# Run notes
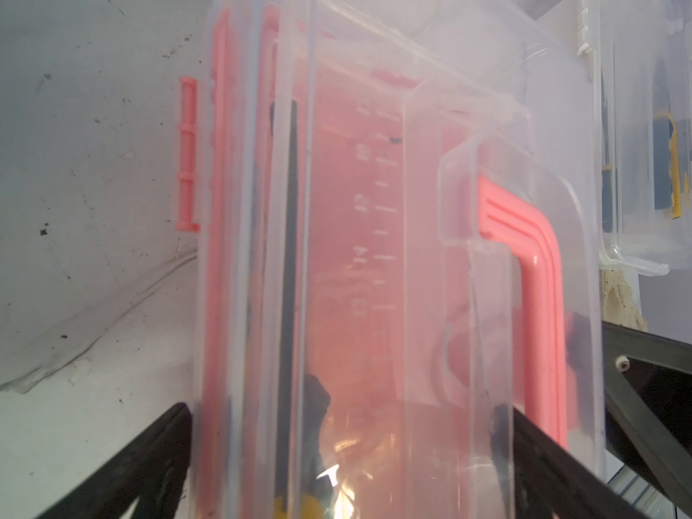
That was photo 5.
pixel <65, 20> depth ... 0.133 meters
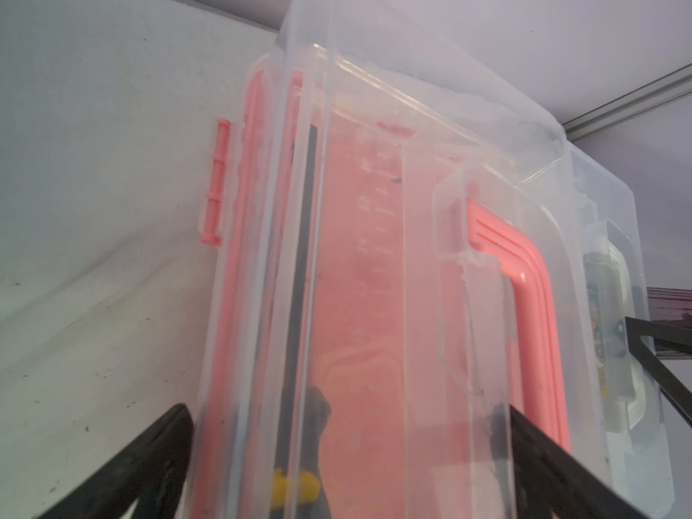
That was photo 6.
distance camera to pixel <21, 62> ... 0.159 meters
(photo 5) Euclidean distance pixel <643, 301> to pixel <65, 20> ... 0.738 meters
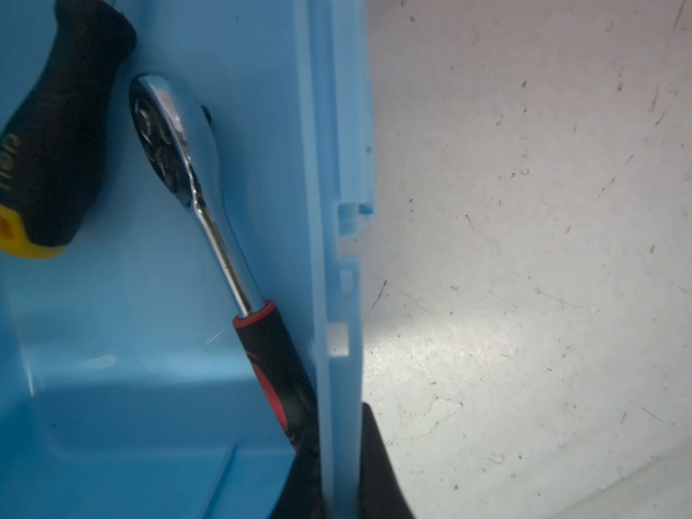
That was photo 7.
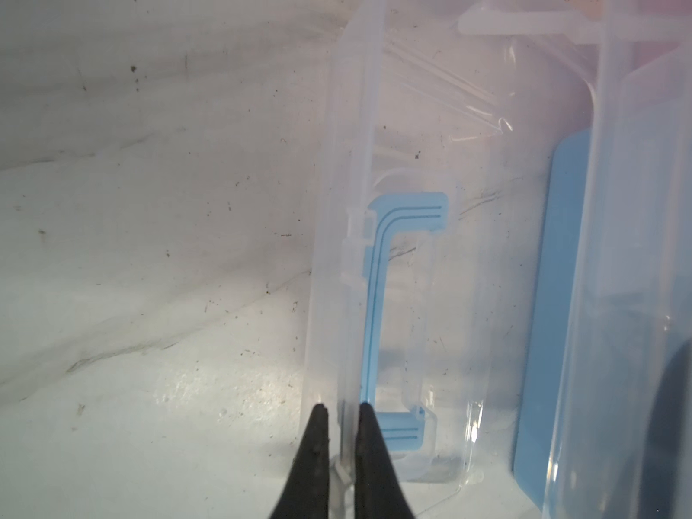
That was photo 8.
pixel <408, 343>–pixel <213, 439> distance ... 0.127 meters
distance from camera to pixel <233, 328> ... 0.165 meters
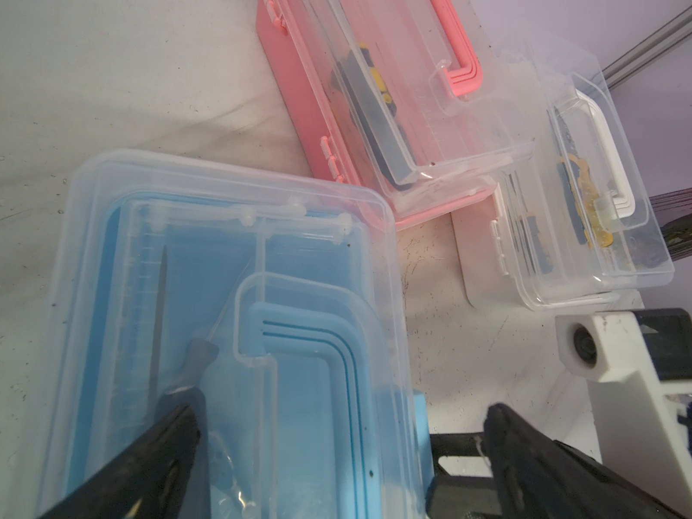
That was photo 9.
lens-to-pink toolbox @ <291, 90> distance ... 0.272 meters
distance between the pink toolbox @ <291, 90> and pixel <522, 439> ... 0.292 meters
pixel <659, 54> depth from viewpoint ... 0.521 meters
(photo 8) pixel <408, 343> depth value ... 0.193 meters
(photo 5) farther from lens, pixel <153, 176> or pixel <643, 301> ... pixel <643, 301>
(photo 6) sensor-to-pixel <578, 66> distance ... 0.380 meters
